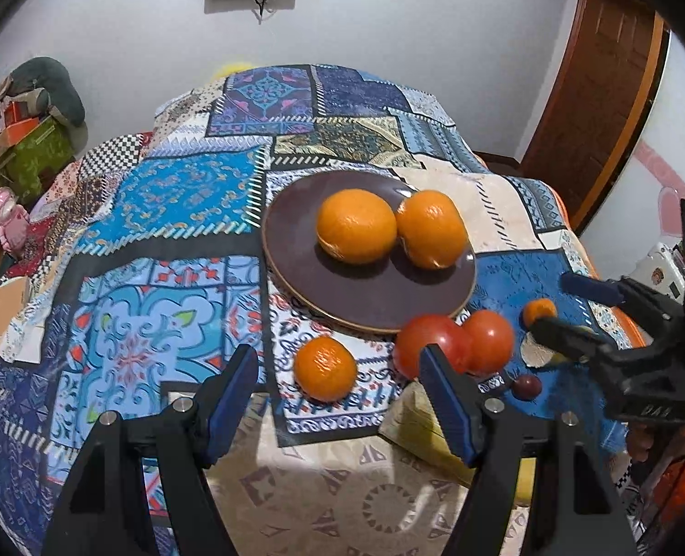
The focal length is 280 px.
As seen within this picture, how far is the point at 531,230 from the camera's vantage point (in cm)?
31.3

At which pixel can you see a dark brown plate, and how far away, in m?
(352, 301), 0.207 m

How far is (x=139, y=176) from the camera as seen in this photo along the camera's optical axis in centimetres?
34.4

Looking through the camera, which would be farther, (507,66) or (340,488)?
(507,66)

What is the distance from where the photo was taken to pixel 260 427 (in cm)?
13.0

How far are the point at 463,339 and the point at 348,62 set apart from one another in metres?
1.501

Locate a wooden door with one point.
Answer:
(604, 95)

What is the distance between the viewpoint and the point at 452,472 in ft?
0.391

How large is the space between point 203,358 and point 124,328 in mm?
70

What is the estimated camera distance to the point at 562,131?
4.469 ft

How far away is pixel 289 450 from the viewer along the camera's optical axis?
0.125 meters

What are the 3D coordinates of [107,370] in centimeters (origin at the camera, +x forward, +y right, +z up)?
(13.4, -16.1, -6.4)

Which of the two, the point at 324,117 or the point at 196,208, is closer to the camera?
the point at 196,208

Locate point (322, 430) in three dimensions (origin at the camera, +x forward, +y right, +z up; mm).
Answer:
(137, -11, -83)

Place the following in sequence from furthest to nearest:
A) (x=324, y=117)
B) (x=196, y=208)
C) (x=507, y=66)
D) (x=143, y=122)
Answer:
(x=507, y=66) > (x=143, y=122) > (x=324, y=117) > (x=196, y=208)

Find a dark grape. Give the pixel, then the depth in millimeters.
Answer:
(527,387), 168 millimeters

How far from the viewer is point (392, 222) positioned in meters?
0.216

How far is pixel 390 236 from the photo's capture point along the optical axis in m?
0.213

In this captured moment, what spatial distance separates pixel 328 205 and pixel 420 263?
0.086m

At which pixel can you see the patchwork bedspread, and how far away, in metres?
(174, 200), 0.256 metres

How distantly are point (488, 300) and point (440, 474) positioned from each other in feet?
0.544
